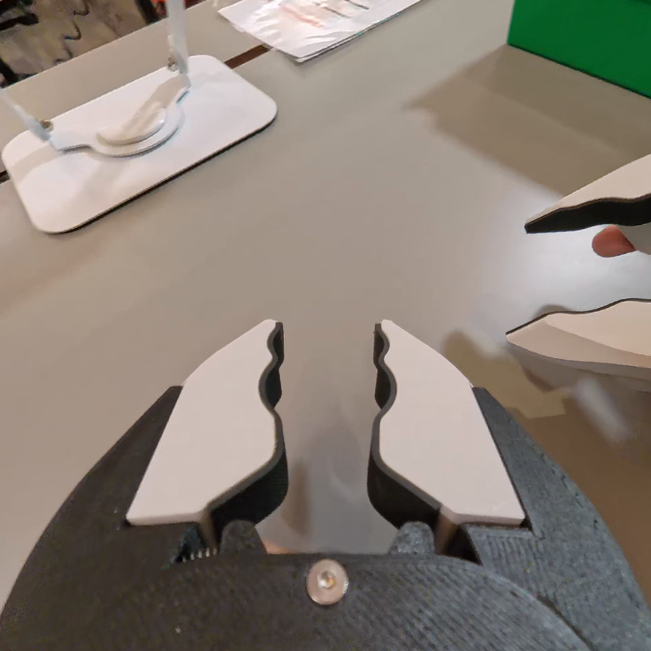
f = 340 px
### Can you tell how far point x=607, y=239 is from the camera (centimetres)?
17.6 centimetres.

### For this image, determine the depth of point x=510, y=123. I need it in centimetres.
28.0 centimetres.

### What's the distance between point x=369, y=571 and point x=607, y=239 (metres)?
0.206 metres.

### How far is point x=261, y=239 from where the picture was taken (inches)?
9.8 inches.

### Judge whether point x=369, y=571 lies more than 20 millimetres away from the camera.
Yes.

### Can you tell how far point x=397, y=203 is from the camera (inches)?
9.9 inches.

